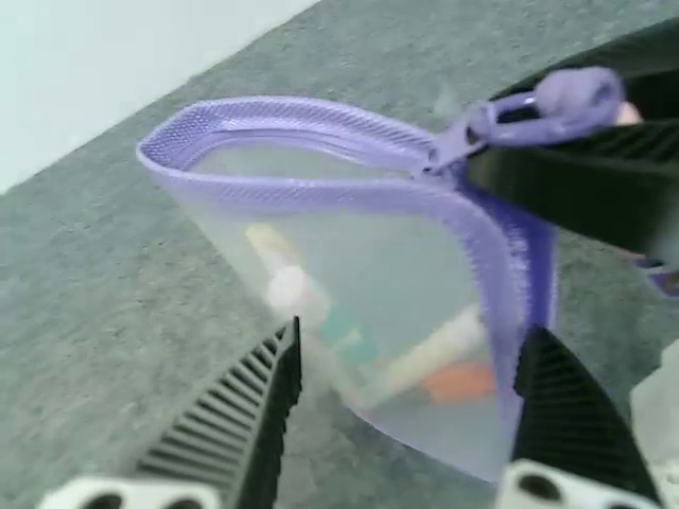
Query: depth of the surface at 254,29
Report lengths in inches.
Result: Around 21.0 inches.
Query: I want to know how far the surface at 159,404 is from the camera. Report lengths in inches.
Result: 12.6 inches, roughly.
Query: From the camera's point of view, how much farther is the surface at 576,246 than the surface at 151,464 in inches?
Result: About 10.6 inches further away.
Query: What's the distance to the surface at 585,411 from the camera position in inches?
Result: It's 3.6 inches away.
